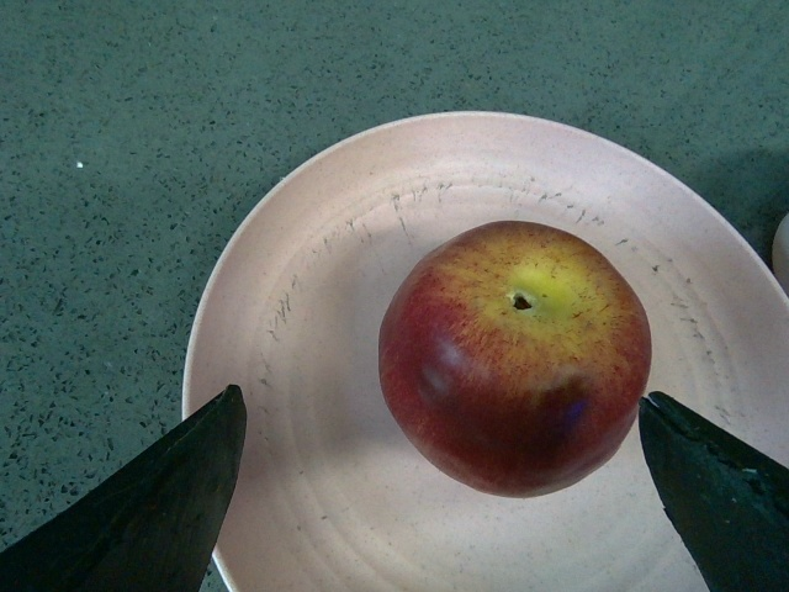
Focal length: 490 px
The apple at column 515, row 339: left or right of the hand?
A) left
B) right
B
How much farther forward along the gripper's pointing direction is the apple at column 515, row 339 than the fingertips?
2.1cm.
